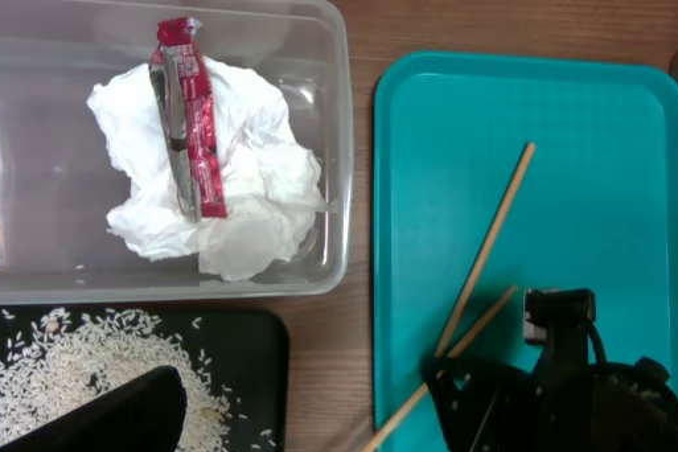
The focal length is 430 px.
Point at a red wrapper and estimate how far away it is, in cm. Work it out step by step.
Location: (190, 107)
Endpoints: (163, 124), (212, 115)
Apparent size = sqrt((212 - 163)^2 + (124 - 115)^2) = 50 px
Actual size: about 3.1 cm
Distance from the camera = focal length * actual size / apparent size = 430 * 3.1 / 50 = 26.7 cm
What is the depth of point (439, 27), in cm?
38.9
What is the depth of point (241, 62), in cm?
34.3
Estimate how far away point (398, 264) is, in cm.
37.4
